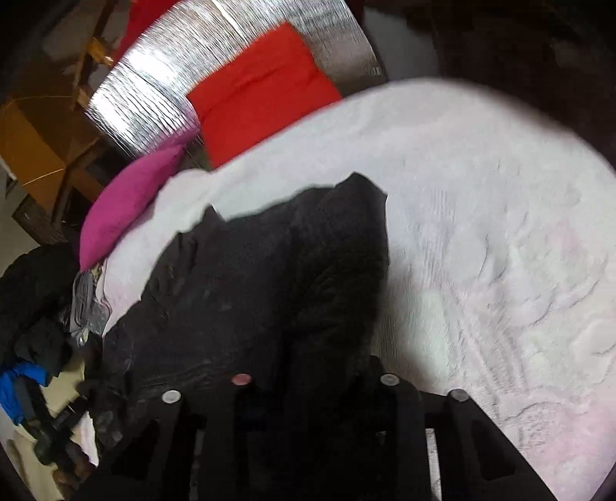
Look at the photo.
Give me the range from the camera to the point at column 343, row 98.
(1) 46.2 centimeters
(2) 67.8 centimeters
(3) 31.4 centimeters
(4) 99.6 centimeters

1

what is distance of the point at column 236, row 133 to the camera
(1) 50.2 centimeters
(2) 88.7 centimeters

1

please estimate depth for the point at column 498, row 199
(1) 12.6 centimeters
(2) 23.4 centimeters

1

